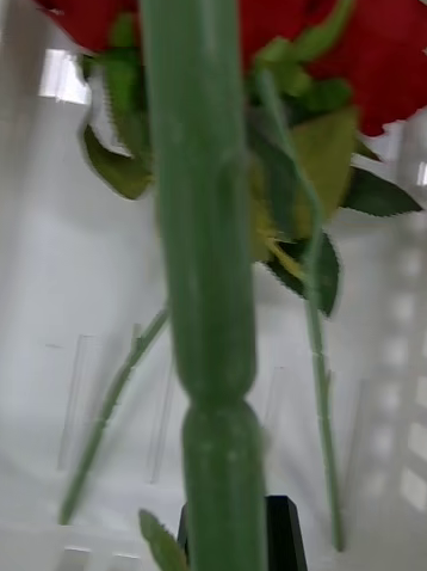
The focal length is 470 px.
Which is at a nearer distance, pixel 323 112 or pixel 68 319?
pixel 323 112

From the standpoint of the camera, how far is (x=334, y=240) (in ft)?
0.848

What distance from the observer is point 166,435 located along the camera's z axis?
0.255 m

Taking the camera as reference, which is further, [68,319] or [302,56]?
[68,319]

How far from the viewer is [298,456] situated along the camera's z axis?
25.7 centimetres

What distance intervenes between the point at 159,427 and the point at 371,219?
6.42 inches

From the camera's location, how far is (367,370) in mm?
258

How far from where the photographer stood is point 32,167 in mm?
252

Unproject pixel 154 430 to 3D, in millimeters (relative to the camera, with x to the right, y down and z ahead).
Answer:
(-32, 78, 255)

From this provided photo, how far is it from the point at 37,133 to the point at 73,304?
0.094 m

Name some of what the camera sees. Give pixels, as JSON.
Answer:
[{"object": "rose stem", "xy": [196, 252]}]

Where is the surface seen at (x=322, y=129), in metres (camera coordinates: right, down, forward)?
(0.041, -0.059, 0.175)

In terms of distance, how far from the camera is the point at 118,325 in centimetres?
25.4

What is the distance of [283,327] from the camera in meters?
0.258

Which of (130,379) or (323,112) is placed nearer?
(323,112)

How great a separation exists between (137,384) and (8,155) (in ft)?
0.453

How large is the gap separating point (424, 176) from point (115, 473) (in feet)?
0.768

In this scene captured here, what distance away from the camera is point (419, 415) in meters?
0.240
